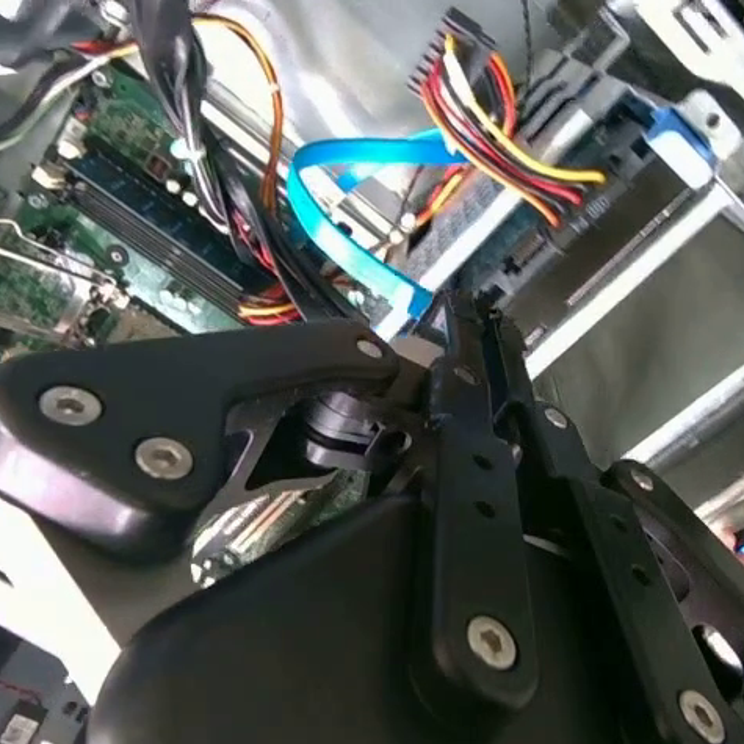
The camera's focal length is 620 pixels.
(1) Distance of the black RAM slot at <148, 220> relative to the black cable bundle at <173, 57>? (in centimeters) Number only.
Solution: 10.1
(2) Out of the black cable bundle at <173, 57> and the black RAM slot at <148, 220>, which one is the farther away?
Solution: black RAM slot
